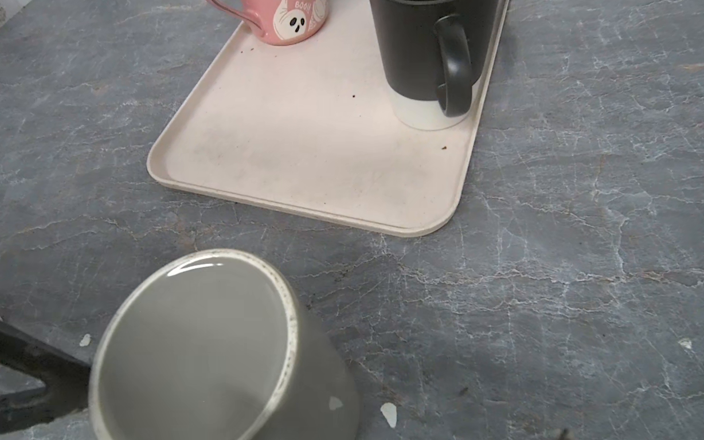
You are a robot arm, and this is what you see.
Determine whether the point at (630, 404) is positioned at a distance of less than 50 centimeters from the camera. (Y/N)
Y

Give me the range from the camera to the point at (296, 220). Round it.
30 centimeters

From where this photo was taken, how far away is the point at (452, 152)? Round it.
30 centimeters

